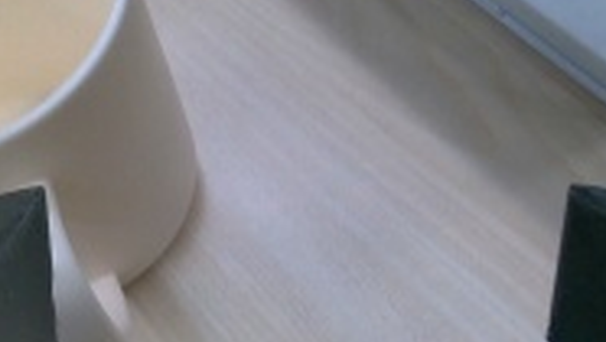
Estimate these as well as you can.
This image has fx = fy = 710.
Prompt: What is the distance between pixel x=219, y=57 and pixel x=109, y=258, measured point to point (centimetres)? Tell me briefly.
Response: They're about 9.1 centimetres apart.

Prompt: What is the distance between pixel x=389, y=337 and pixel x=193, y=275, measured point to point (centimetres)? Tell me briefly.
Response: They're about 5.8 centimetres apart.

Prompt: What is the distance between pixel x=434, y=164 and pixel x=412, y=167, measured point to point (centimetres)? Tell me briefly.
Response: They're about 0.7 centimetres apart.

